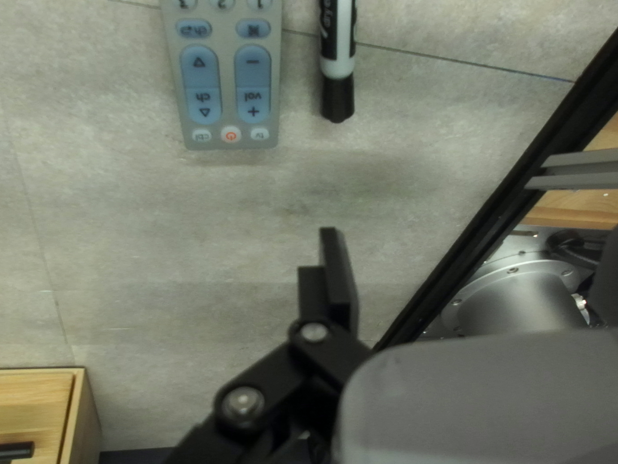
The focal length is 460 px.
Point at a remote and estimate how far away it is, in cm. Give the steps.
Pixel: (224, 77)
Opposite edges: (173, 74), (280, 74)
Size in the image = 280 - 173 = 107 px
Actual size: about 4.6 cm
Depth = focal length * actual size / size in the image = 460 * 4.6 / 107 = 19.8 cm
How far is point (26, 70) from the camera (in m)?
0.211
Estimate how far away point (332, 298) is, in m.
0.112
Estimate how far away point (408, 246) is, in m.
0.354
